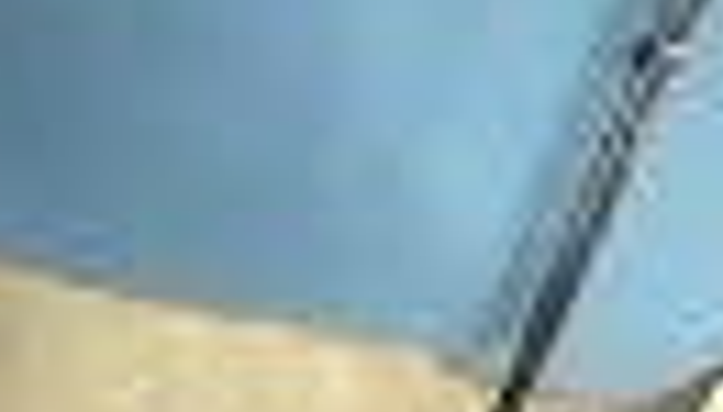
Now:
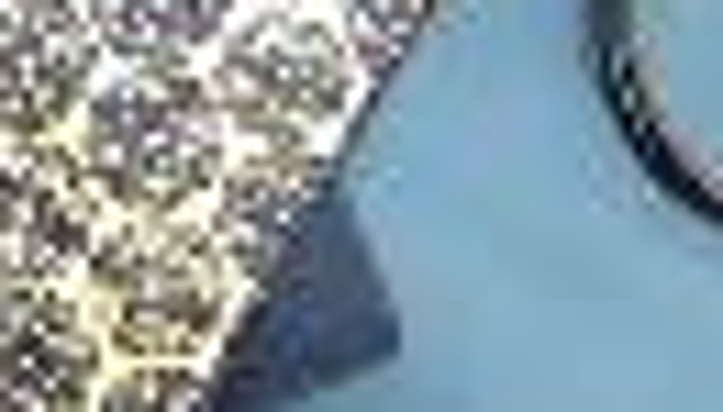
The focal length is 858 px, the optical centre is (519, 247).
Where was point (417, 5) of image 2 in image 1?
out of view
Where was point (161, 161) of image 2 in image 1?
out of view
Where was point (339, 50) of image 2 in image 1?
out of view
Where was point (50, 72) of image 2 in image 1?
out of view
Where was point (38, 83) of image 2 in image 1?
out of view
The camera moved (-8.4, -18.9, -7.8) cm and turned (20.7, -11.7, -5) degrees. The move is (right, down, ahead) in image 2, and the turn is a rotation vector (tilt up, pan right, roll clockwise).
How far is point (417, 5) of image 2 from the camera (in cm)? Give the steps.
In image 1: out of view, so can't triangulate
Depth by eye ≈ 25.9 cm
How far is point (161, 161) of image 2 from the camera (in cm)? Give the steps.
In image 1: out of view, so can't triangulate
Depth by eye ≈ 22.7 cm
